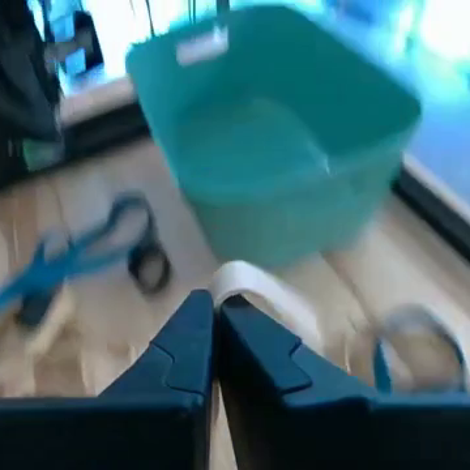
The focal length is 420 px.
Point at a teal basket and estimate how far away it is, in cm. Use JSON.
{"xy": [281, 118], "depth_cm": 49.1}
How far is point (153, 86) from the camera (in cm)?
46.1
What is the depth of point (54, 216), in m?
0.470
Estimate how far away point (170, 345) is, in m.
0.073
